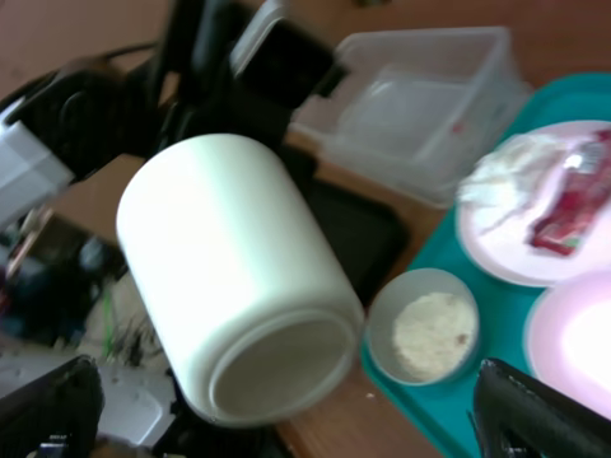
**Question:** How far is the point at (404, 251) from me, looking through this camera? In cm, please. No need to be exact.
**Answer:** 53 centimeters

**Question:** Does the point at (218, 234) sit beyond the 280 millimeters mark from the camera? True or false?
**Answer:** false

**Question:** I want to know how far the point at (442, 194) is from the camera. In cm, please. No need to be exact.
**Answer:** 51 centimeters

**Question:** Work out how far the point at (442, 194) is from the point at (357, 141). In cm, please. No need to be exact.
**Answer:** 24 centimeters

